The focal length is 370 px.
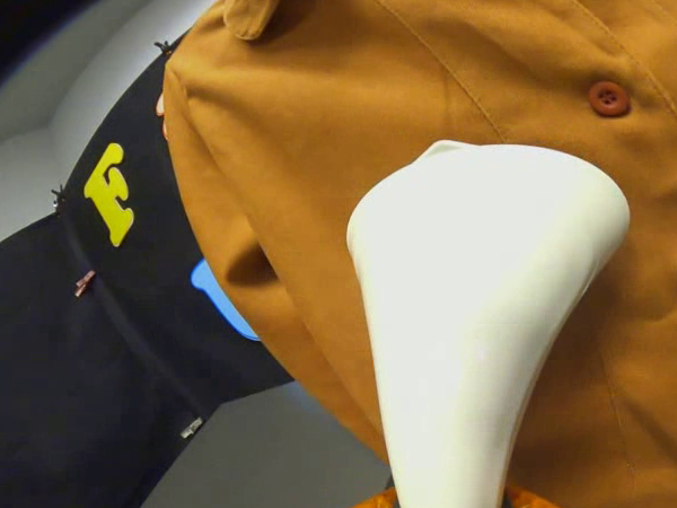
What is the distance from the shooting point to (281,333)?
0.680 feet

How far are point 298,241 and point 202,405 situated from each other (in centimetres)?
127.7

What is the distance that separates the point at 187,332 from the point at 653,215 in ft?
3.896

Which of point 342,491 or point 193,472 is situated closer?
point 342,491

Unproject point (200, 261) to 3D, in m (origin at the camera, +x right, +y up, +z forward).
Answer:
(-0.384, -0.004, 0.975)

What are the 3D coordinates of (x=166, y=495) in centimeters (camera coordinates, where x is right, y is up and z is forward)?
(-35.9, -43.8, 47.5)

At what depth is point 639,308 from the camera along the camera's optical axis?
0.373 ft

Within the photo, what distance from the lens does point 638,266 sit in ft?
0.365

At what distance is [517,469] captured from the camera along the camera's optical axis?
15.3 cm

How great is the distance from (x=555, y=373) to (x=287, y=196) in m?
0.166

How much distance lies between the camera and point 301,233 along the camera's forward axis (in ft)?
0.616

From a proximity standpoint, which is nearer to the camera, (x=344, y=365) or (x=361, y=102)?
(x=361, y=102)

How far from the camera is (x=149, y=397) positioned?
1146 millimetres

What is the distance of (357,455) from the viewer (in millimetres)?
249

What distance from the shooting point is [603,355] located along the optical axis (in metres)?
0.127

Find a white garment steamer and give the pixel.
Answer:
[471, 326]

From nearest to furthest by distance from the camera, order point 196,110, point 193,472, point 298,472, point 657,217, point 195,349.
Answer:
point 657,217 → point 196,110 → point 298,472 → point 193,472 → point 195,349

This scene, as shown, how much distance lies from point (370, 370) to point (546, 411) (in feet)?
0.312
